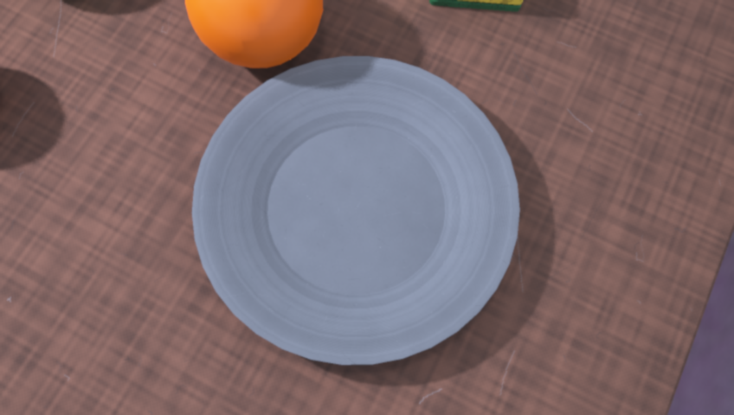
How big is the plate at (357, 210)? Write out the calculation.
True size ≈ 17.3 cm
Edge pixels: (192, 210), (518, 210)
Apparent size = 518 - 192 = 326 px
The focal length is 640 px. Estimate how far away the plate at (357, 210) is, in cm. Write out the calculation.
Depth = focal length · true size / apparent size = 640 · 17.3 / 326 = 34.0 cm
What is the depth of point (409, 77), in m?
0.37
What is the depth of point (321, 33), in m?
0.40
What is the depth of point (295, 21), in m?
0.34
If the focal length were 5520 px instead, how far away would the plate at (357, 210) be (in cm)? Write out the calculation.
Depth = focal length · true size / apparent size = 5520 · 17.3 / 326 = 292.9 cm
